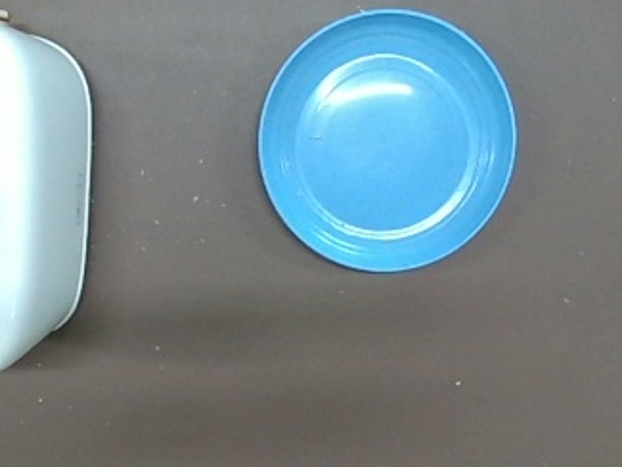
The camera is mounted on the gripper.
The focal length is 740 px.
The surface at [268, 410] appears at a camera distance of 625 millimeters.
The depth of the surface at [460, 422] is 640 millimeters.
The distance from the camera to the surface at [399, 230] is 605 millimeters.
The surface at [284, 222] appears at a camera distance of 606 millimeters.
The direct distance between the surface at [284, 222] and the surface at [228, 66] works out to 130 millimeters.
